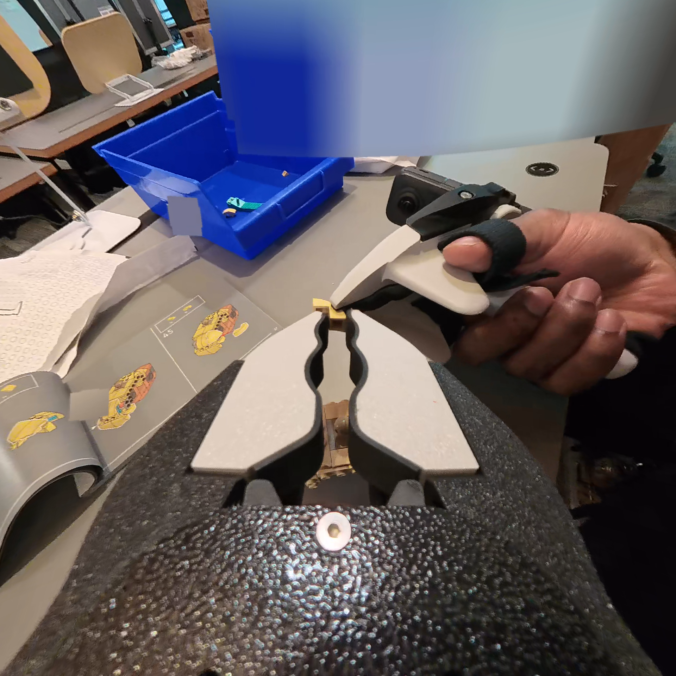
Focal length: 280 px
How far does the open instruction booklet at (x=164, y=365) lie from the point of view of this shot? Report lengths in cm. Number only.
26.9
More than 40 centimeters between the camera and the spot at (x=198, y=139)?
yes
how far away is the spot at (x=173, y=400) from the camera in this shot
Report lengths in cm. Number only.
24.4
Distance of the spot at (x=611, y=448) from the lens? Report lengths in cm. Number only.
15.9
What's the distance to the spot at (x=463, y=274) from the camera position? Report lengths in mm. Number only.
140
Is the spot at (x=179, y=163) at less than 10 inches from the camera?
no
